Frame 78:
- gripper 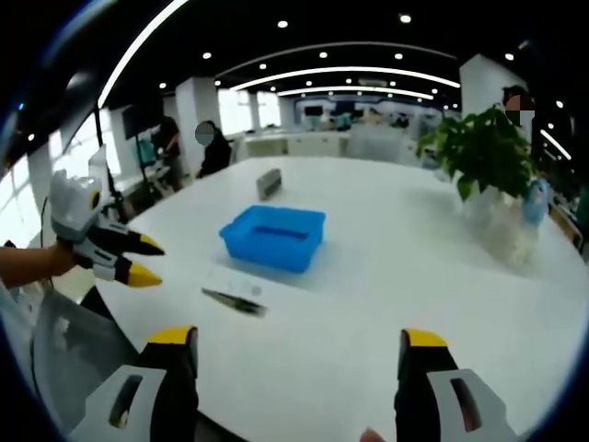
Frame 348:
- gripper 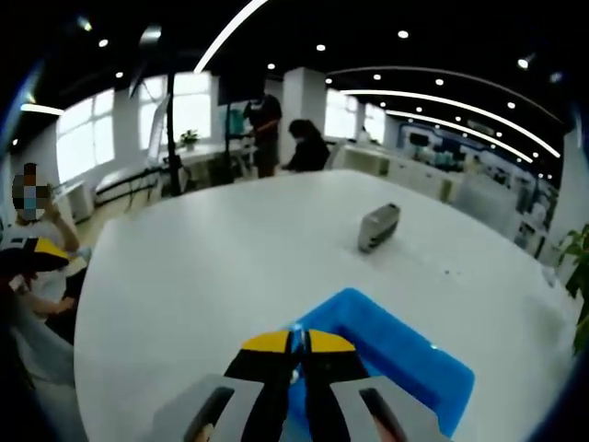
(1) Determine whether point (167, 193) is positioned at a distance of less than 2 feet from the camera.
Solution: nope
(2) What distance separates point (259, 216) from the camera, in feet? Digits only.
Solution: 1.5
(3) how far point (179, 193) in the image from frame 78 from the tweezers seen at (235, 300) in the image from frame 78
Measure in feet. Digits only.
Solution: 2.4
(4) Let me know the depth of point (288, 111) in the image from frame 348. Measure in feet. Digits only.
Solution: 10.7
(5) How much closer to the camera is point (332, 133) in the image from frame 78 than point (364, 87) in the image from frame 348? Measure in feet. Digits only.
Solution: 3.8
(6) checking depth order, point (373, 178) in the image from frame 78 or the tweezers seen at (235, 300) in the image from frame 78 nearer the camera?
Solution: tweezers seen at (235, 300) in the image from frame 78
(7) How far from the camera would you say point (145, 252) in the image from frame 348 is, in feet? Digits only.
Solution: 1.0
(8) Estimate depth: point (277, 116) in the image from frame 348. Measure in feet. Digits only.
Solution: 6.5
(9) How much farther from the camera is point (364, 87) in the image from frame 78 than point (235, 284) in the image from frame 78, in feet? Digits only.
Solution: 11.9
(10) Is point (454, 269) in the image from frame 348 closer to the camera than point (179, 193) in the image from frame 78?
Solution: yep
